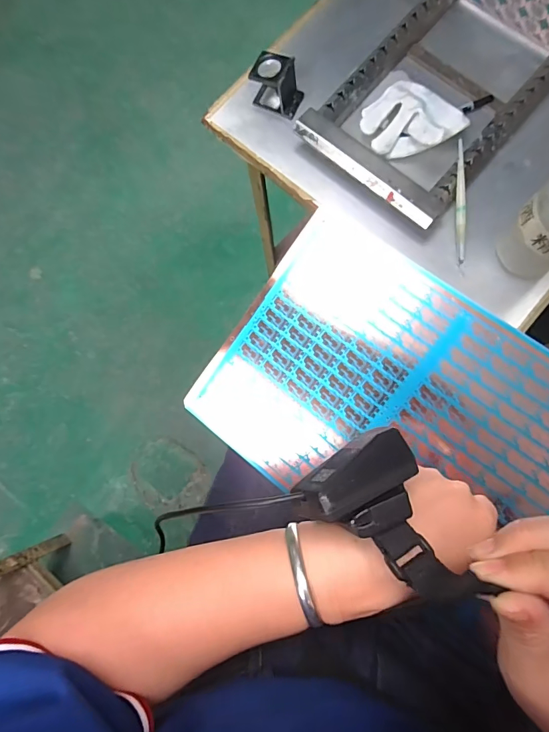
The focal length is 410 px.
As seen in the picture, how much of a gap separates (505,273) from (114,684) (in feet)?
1.669

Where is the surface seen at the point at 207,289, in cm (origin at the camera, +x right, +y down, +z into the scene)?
(-16.2, -18.5, 99.0)

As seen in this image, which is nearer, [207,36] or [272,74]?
[272,74]

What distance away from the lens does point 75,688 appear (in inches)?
7.70

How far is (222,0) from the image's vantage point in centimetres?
112.3

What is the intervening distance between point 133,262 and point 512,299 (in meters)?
0.887

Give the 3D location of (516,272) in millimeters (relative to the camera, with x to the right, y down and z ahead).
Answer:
(275, -106, 464)

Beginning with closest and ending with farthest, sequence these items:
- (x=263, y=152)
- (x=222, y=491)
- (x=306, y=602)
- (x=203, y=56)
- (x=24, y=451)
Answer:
(x=306, y=602) → (x=222, y=491) → (x=263, y=152) → (x=24, y=451) → (x=203, y=56)

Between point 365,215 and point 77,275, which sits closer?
point 365,215

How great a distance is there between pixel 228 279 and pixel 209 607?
82.5 cm

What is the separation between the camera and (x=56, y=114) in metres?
1.081

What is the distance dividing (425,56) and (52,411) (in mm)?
997

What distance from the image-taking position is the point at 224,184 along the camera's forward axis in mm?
1042

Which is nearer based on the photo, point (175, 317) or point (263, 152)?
point (263, 152)

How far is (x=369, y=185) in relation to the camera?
0.467 meters

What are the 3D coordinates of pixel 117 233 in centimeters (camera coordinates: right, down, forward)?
(-41.3, -35.0, 107.6)

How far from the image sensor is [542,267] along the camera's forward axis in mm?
459

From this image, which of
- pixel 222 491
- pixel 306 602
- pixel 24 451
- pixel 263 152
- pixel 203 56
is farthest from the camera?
pixel 203 56

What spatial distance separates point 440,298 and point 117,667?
1.176 ft

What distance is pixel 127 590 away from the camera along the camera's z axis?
0.239 meters

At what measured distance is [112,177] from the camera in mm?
1083

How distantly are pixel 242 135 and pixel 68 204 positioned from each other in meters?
0.765

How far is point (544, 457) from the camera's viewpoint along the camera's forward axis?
345 millimetres
